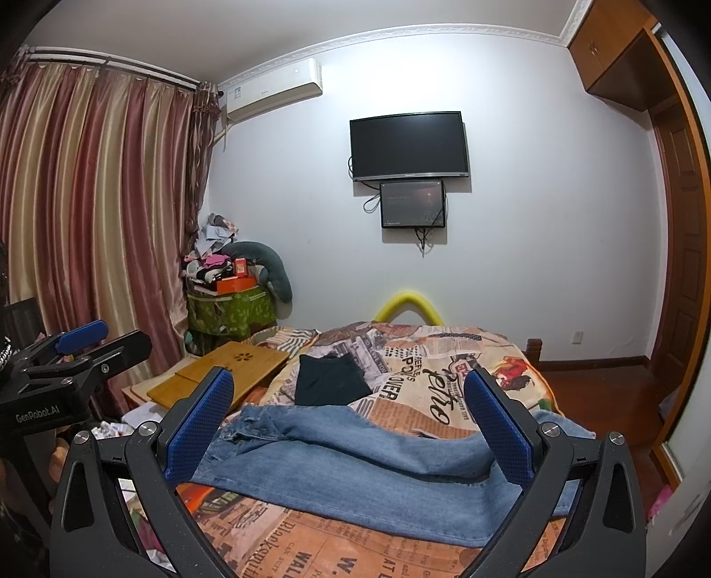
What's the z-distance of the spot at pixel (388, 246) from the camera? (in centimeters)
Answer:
Along the camera's viewing axis, the spot at pixel (388, 246) is 176.5 cm out.
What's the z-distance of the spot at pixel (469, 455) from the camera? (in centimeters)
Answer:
Along the camera's viewing axis, the spot at pixel (469, 455) is 37.3 cm out.
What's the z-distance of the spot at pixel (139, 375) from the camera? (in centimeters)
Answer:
Along the camera's viewing axis, the spot at pixel (139, 375) is 135.2 cm out.
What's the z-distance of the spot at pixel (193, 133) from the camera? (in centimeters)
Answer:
Along the camera's viewing axis, the spot at pixel (193, 133) is 175.8 cm out.
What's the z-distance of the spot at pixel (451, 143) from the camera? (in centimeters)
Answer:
Along the camera's viewing axis, the spot at pixel (451, 143) is 141.6 cm out.
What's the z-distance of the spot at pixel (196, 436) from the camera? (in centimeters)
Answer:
Along the camera's viewing axis, the spot at pixel (196, 436) is 7.8 cm out.
